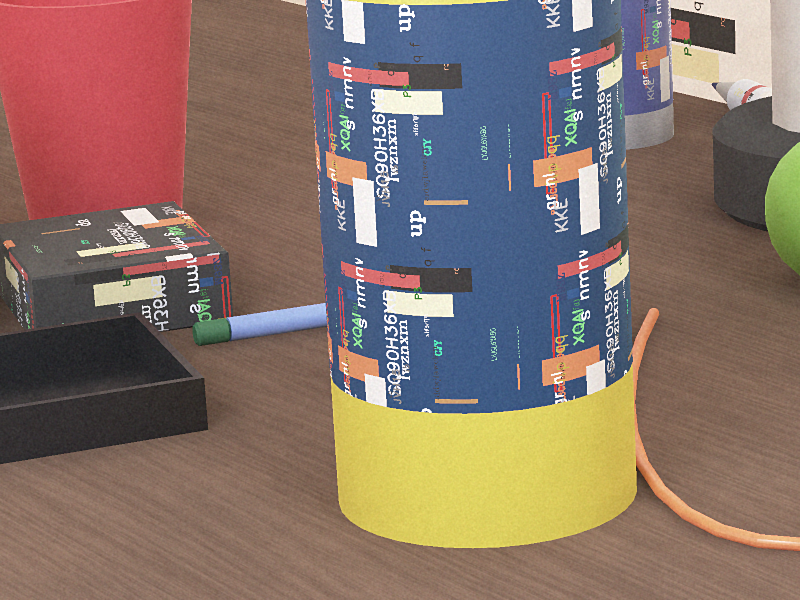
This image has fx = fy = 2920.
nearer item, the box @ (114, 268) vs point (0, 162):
the box @ (114, 268)
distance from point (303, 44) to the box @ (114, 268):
49.8 cm
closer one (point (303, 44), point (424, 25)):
point (424, 25)
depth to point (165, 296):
103.0 cm
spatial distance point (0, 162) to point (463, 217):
53.8 cm
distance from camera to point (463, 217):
79.2 cm
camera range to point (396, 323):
80.8 cm
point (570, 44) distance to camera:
78.8 cm
